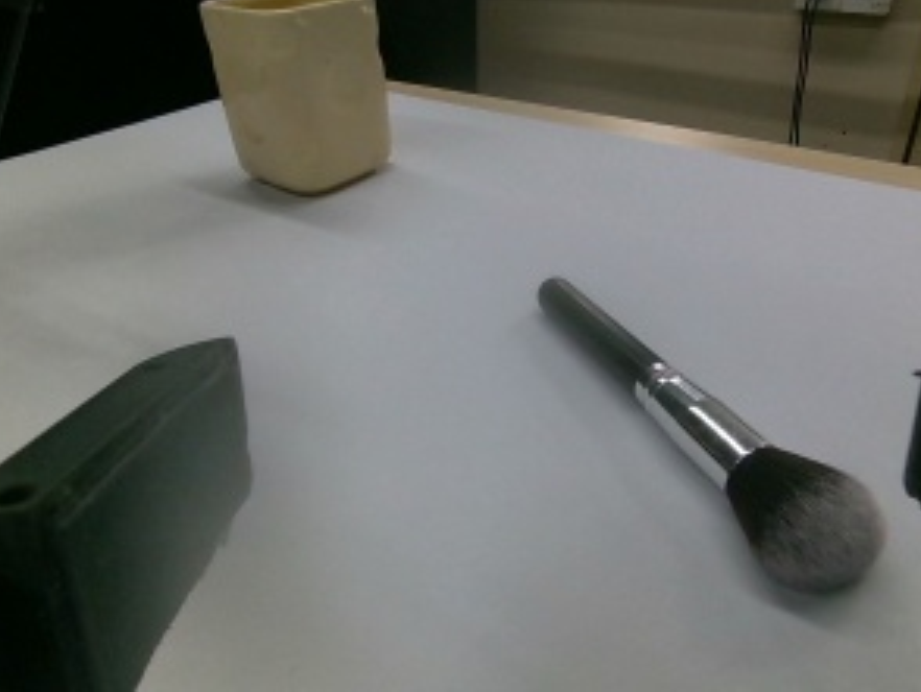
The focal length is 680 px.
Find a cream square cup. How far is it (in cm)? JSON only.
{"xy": [296, 36], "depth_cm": 36.7}
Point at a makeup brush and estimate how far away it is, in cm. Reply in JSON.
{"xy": [806, 511], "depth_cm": 16.9}
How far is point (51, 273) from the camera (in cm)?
34.8
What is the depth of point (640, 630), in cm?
16.9
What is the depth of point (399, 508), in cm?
20.7
